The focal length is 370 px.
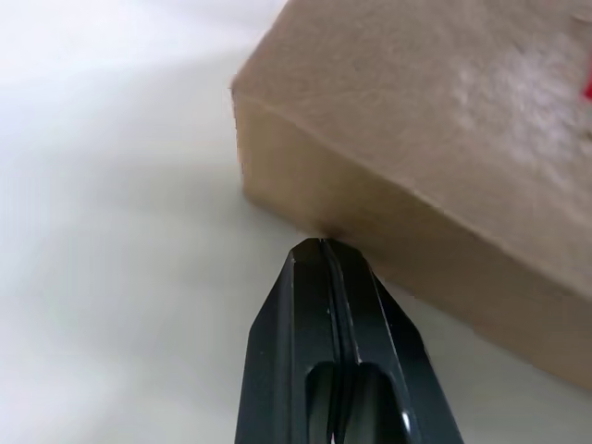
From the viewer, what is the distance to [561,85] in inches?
3.25

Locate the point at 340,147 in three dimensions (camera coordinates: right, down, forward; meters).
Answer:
(0.008, -0.014, 0.067)

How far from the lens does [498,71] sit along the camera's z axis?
8.1 cm

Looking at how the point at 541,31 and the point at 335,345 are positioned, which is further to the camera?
the point at 541,31

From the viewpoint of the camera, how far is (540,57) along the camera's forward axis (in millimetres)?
84

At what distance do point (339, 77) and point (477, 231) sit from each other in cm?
3.9

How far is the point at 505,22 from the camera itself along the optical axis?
0.283ft

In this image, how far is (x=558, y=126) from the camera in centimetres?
7.8

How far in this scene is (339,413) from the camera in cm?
6.2

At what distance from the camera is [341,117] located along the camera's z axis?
69 millimetres

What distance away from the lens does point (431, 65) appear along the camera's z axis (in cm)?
7.8

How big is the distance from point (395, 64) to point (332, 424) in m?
0.071

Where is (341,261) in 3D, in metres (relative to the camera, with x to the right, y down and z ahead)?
(0.009, 0.007, 0.071)

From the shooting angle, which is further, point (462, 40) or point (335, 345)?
point (462, 40)

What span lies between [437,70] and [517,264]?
0.043 metres

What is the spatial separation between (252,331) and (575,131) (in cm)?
8.0

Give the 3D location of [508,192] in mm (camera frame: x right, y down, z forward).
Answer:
(40, -6, 69)

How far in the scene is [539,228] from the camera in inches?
2.62

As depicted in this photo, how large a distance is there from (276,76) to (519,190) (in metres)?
0.052
